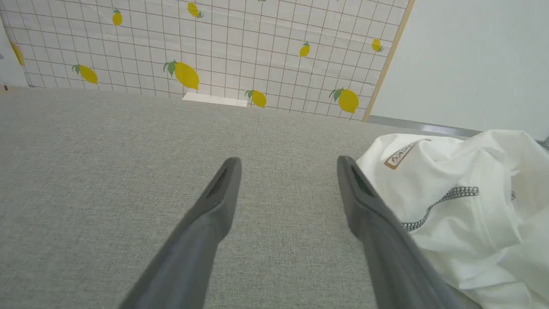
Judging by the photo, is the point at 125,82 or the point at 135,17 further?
the point at 125,82

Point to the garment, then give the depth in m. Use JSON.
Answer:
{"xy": [482, 212], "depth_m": 0.162}

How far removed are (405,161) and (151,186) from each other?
0.718ft

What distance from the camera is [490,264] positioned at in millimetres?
168

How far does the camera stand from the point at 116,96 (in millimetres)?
362

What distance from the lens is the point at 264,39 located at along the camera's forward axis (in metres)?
0.777

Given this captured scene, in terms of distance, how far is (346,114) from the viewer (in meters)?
0.932

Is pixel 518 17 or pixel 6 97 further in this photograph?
pixel 518 17

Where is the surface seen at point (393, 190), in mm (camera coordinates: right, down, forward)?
(94, 28, 193)

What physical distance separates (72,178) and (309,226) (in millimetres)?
215

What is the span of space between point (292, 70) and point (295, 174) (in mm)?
655

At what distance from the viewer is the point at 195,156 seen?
0.868ft

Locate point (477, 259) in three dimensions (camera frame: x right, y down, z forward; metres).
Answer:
(0.146, 0.076, 0.169)

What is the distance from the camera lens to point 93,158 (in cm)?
24.2

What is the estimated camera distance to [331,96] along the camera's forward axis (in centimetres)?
89.7

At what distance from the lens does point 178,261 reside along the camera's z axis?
63 millimetres

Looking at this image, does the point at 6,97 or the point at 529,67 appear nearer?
the point at 6,97

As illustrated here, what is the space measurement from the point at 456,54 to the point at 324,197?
1.121 m
